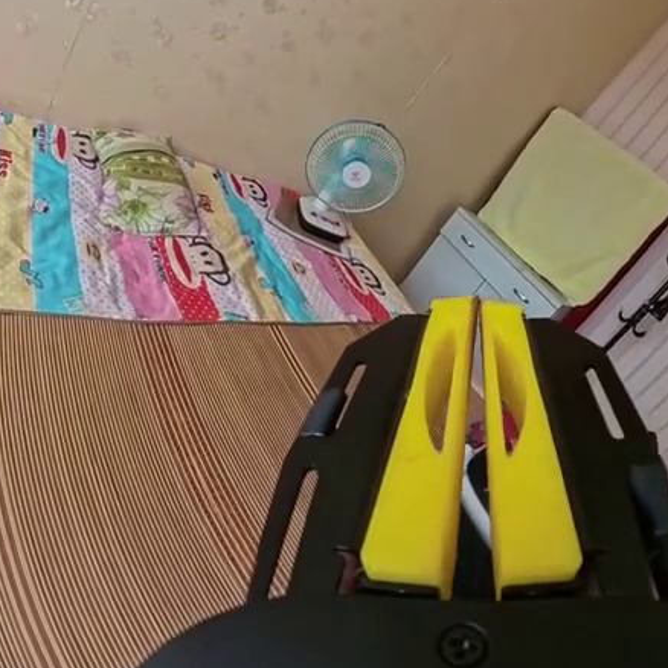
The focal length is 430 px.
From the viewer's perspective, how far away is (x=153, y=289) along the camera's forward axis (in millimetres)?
1111

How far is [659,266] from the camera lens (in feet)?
7.100

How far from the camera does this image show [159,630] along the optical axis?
0.537 m

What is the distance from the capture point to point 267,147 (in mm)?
1812

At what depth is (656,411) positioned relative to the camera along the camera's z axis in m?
2.184

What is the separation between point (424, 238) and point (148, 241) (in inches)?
81.78

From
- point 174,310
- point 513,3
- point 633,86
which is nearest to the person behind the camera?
point 174,310

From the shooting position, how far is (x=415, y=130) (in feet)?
6.947

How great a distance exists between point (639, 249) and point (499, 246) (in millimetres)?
902

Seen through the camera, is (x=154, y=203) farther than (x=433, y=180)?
No

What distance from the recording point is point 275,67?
60.44 inches

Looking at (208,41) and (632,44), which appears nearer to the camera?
(208,41)

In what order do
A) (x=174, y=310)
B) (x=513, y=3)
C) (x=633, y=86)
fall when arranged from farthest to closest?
(x=633, y=86) → (x=513, y=3) → (x=174, y=310)

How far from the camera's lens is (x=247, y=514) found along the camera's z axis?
77.8 cm

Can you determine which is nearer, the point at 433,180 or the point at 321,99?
the point at 321,99

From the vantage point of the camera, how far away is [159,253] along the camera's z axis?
1.217 m

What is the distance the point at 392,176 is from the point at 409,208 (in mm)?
869

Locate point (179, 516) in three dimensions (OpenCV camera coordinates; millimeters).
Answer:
(-282, 303, 709)

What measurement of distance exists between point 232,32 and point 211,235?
0.733m

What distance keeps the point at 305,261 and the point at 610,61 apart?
2.714 meters

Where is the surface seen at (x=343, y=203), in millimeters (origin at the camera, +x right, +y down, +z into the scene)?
(25, -548, 1807)

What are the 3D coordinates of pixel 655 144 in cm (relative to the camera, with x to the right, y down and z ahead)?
(212.3, -134.9, 220.2)

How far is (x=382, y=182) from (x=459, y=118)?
0.869 metres
